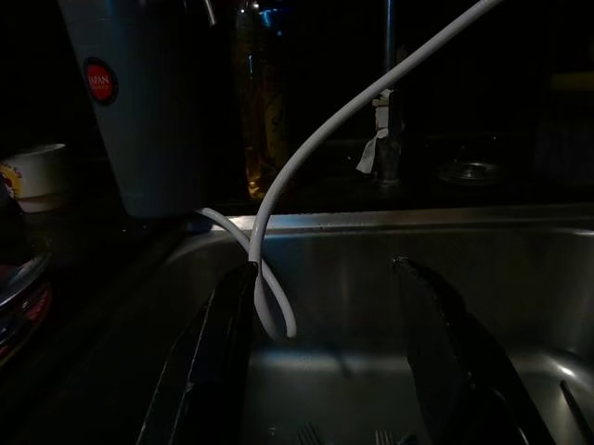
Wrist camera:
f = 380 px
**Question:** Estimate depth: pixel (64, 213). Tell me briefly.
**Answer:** 51 centimetres from the camera.

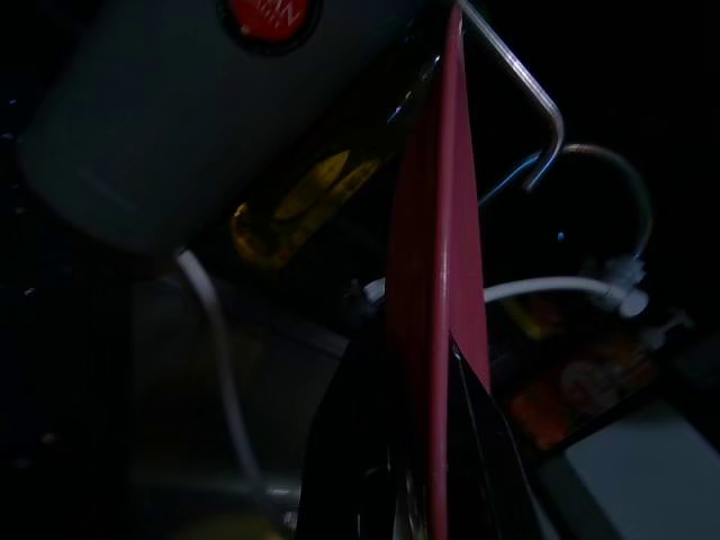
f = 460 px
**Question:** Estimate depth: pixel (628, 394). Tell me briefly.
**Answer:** 60 centimetres from the camera.

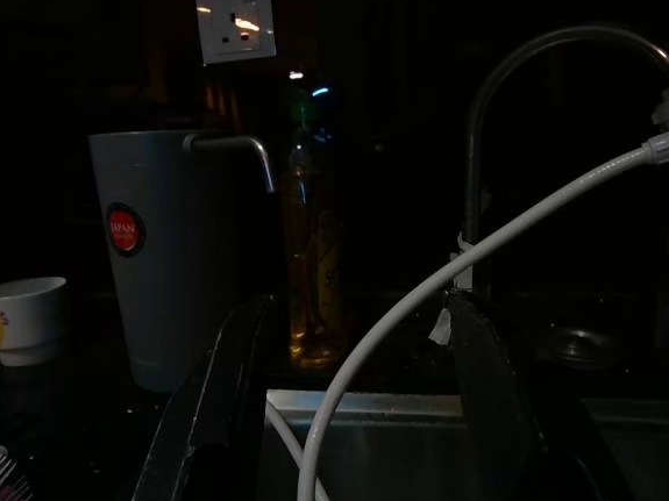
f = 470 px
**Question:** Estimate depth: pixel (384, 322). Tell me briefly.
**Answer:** 35 centimetres from the camera.

